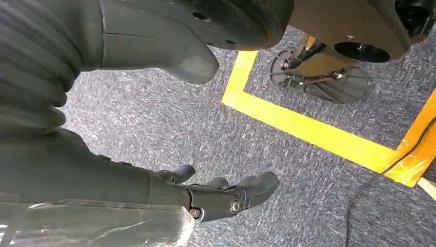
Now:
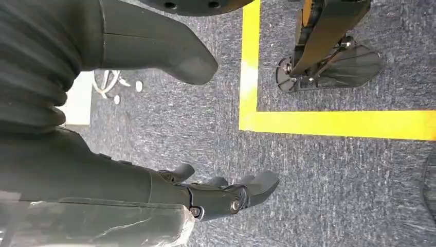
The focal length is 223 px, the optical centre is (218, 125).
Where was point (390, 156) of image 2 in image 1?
[338, 172]
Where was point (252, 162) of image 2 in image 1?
[223, 136]
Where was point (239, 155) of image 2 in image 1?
[214, 125]
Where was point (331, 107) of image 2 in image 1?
[309, 113]
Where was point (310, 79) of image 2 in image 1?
[301, 83]
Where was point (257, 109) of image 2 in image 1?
[244, 90]
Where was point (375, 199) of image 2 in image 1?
[312, 201]
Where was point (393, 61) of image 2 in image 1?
[378, 92]
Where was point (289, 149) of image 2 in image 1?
[259, 136]
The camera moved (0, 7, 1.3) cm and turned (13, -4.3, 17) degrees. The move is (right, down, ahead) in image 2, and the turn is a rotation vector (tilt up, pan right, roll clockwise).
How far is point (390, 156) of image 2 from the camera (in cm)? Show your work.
Match in image 1: (338, 172)
Lens distortion: small
With the camera's turn undone = (338, 172) rotated by (-13, 4.3, -17) degrees = (386, 186)
Parallax in y = 186 - 156 = 30 px
Pixels from centre = 186 - 125 = 61 px
Depth = (focal length * move down - pixels from centre * move ahead) / parallax = (223 * 7 - 61 * 1.3) / 30 = (1561 - 79.3) / 30 = 1481.7 / 30 = 49.4 cm
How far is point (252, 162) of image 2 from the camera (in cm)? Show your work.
Match in image 1: (223, 136)
Lens distortion: small
With the camera's turn undone = (223, 136) rotated by (-13, 4.3, -17) degrees = (251, 183)
Parallax in y = 183 - 162 = 21 px
Pixels from centre = 183 - 125 = 58 px
Depth = (focal length * move down - pixels from centre * move ahead) / parallax = (223 * 7 - 58 * 1.3) / 21 = (1561 - 75.4) / 21 = 1485.6 / 21 = 70.7 cm
